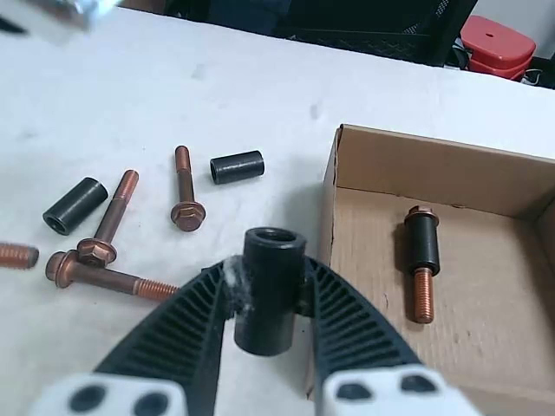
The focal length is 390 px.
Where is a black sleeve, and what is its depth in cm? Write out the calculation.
Location: (236, 167)
Edges: (212, 172), (264, 162)
Size in pixels = sqrt((264 - 212)^2 + (172 - 162)^2) = 53 px
True size: about 3.7 cm
Depth = focal length * true size / size in pixels = 390 * 3.7 / 53 = 27.2 cm
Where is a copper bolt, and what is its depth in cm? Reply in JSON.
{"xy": [184, 185], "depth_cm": 25.5}
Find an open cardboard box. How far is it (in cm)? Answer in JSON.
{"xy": [434, 159], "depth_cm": 25.3}
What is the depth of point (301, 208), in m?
0.27
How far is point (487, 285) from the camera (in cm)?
24.3
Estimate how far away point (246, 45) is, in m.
0.43
